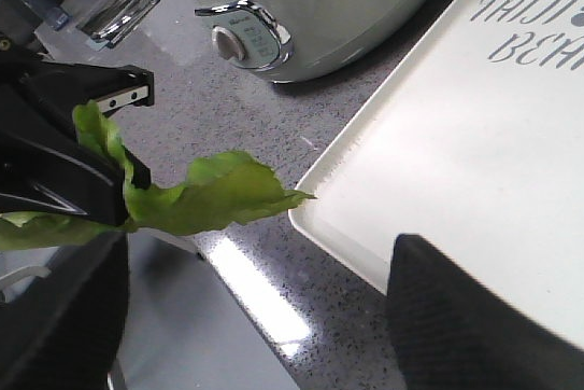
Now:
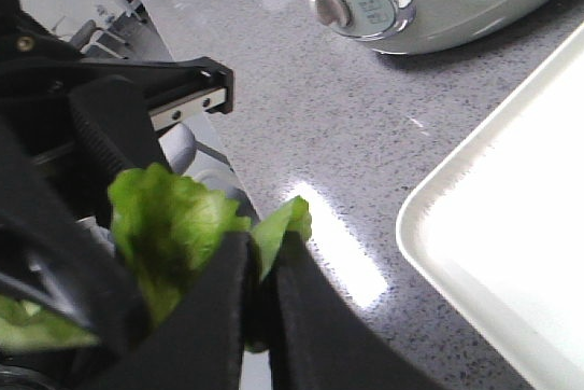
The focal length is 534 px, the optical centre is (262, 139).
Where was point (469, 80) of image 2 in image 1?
[339, 98]
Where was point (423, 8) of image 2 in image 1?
[299, 43]
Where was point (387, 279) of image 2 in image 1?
[284, 250]
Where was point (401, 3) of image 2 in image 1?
[283, 40]
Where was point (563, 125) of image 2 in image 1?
[402, 122]
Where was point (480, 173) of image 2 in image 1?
[348, 163]
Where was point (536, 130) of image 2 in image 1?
[384, 127]
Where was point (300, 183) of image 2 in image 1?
hidden
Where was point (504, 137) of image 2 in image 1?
[364, 134]
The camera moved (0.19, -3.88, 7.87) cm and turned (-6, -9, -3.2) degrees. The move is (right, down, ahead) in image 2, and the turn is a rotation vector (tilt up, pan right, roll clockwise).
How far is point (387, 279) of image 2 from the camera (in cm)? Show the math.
Same point in image 1: (284, 250)
Lens distortion: small
Without the rotation = (284, 250) rotated by (6, 9, 3.2) degrees = (363, 197)
Parallax in y = 197 - 279 = -82 px
Pixels from centre = 197 - 139 = 58 px
Depth = (focal length * move down - pixels from centre * move ahead) / parallax = (534 * (-3.88) - 58 * 7.87) / (-82) = (-2071.92 - 456.46) / (-82) = -2528.38 / (-82) = 30.8 cm
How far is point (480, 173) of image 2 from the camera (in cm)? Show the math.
Same point in image 1: (348, 163)
Lens distortion: small
Without the rotation = (348, 163) rotated by (6, 9, 3.2) degrees = (437, 114)
Parallax in y = 114 - 173 = -59 px
Pixels from centre = 114 - 139 = -25 px
Depth = (focal length * move down - pixels from centre * move ahead) / parallax = (534 * (-3.88) - (-25) * 7.87) / (-59) = (-2071.92 - (-196.75)) / (-59) = -1875.17 / (-59) = 31.8 cm
